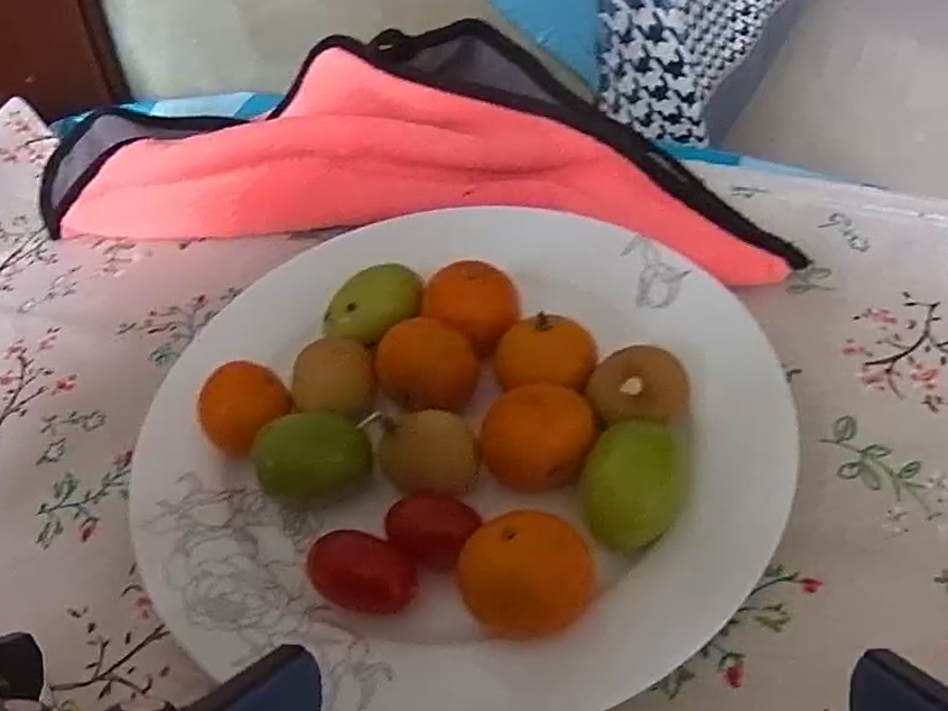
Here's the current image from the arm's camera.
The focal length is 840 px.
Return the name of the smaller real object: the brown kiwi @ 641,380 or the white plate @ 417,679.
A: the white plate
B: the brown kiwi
B: the brown kiwi
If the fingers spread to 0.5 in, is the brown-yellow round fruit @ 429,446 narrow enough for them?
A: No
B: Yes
A: No
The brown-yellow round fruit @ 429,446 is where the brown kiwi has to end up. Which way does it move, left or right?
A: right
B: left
B: left
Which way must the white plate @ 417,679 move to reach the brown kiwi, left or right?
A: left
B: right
B: right
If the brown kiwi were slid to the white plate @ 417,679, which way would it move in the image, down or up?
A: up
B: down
B: down
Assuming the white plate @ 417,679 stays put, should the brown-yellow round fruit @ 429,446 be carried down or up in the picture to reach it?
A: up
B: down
B: down
